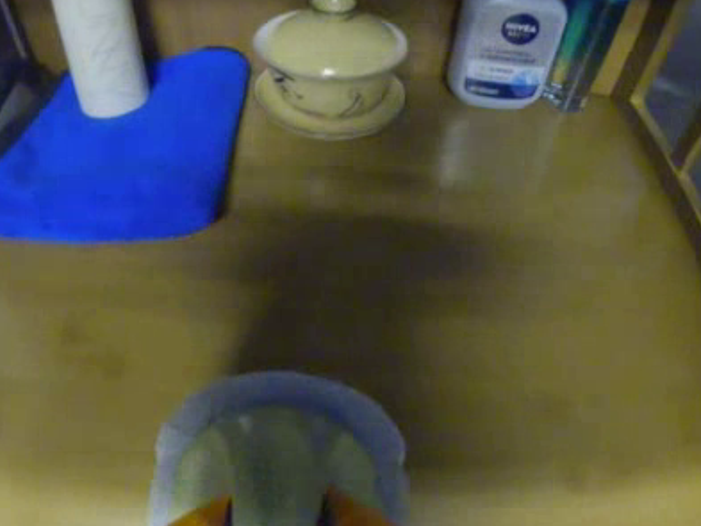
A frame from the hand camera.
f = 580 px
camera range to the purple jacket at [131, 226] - Not in this picture
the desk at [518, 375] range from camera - 10.2 inches
